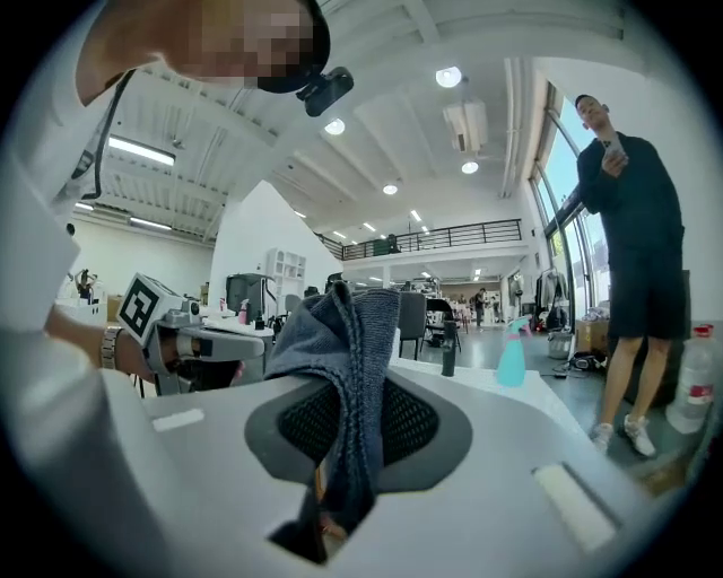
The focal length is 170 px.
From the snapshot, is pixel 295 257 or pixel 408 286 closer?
pixel 408 286

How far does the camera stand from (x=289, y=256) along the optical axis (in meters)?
4.219

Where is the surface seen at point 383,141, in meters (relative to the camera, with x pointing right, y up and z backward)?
(0.709, 4.706, -4.693)

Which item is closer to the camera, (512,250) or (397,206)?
(512,250)

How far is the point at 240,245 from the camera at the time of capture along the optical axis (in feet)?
9.461

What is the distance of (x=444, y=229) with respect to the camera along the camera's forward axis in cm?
582.5

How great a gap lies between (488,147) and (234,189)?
6.430m

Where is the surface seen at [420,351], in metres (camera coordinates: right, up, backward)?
(0.867, -1.015, -2.352)

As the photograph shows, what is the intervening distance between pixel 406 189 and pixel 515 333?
777.1 cm

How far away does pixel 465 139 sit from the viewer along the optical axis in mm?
3247

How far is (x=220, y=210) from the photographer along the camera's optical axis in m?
2.864

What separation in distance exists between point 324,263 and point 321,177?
3.976m

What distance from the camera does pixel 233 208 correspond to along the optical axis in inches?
99.84

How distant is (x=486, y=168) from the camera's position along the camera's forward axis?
4.374m

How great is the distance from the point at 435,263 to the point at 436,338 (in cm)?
410.9

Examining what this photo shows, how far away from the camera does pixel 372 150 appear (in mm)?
5206

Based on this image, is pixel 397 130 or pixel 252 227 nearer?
pixel 252 227

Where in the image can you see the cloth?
(345, 350)
